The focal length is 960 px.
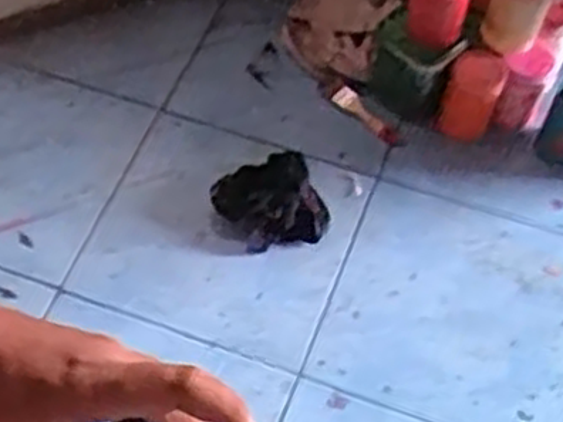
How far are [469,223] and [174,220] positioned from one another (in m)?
0.48

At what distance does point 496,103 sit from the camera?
5.172ft

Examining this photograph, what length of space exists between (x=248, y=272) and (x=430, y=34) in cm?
46.5

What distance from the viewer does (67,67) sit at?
5.634 ft

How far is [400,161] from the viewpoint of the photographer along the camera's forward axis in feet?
5.26

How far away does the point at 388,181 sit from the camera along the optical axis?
5.250 ft

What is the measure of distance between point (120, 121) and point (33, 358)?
133.8cm

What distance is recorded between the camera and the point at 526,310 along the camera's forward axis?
4.778ft

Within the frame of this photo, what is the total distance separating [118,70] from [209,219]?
0.37m

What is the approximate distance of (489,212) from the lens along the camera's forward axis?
1.57m

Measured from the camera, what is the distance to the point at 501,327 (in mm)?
1420

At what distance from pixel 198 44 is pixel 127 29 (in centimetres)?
13.4

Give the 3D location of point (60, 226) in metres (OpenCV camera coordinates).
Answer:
(-0.356, 0.026, 1.520)

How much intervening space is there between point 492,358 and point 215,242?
17.97 inches

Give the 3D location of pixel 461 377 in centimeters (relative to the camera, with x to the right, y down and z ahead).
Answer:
(25.2, 23.6, 135.4)

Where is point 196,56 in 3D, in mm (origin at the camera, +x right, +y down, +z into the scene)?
(-158, -280, 1782)

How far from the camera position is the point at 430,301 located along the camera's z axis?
1453 millimetres

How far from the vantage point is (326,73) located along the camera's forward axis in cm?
170.8
